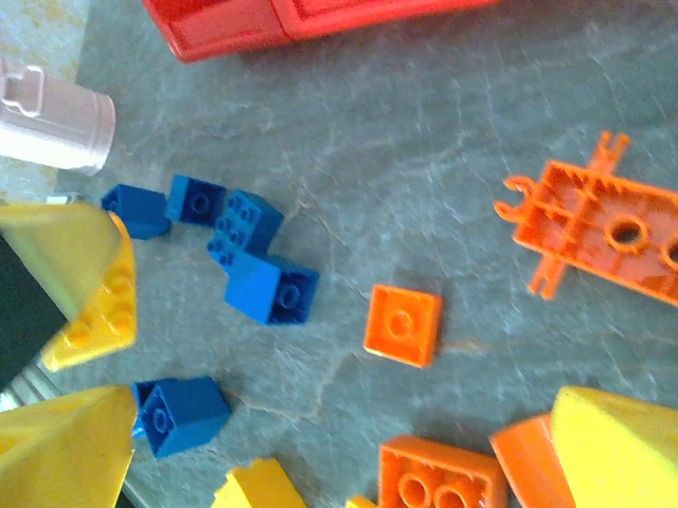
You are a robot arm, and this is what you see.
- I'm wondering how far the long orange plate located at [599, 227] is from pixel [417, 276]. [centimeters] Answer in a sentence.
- The long orange plate located at [599, 227] lies at a distance from pixel [417, 276] of about 8.0 cm.
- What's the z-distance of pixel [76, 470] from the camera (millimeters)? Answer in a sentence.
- Pixel [76, 470] appears at a camera distance of 74 mm.
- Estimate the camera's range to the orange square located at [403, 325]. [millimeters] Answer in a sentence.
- From the viewpoint of this photo, the orange square located at [403, 325] is 193 mm away.
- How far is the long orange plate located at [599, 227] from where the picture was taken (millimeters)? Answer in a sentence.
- The estimated depth of the long orange plate located at [599, 227] from the camera is 148 mm.
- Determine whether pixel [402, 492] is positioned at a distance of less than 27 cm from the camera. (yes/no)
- yes
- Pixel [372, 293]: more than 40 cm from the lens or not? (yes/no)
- no
